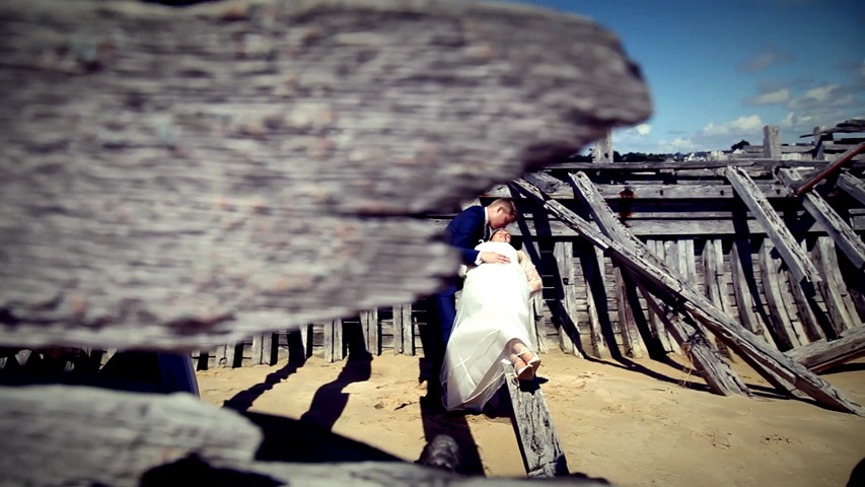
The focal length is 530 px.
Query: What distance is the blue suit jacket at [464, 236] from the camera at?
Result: 4235 mm.
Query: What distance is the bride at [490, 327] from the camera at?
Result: 3674 mm.
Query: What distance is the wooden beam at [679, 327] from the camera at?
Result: 4706 mm.
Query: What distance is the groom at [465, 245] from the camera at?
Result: 4261 mm.
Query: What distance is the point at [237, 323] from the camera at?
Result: 1262 mm.
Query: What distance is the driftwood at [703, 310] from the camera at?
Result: 4446 mm.
